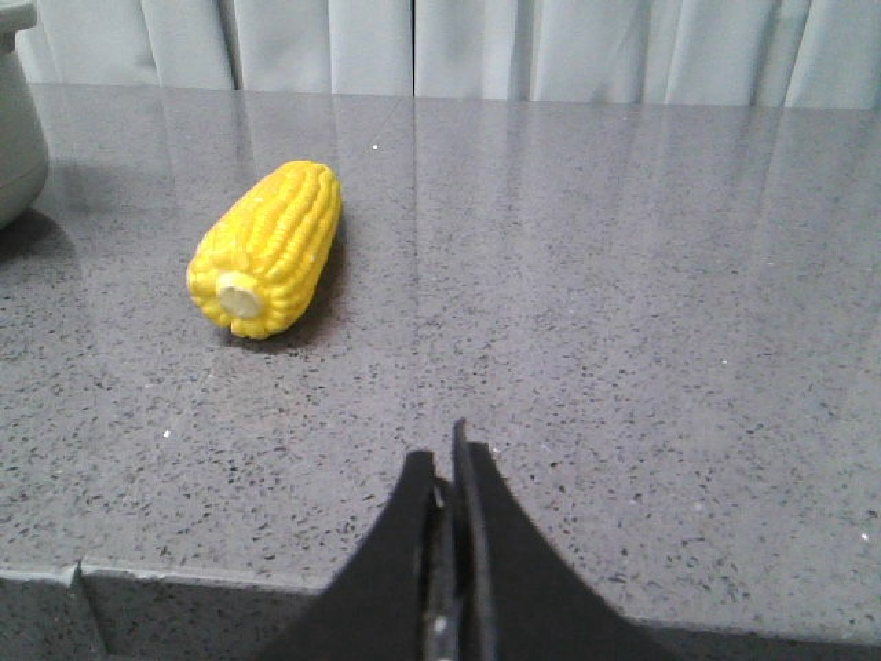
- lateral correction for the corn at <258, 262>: 0.075 m left
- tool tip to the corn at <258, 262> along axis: 0.162 m
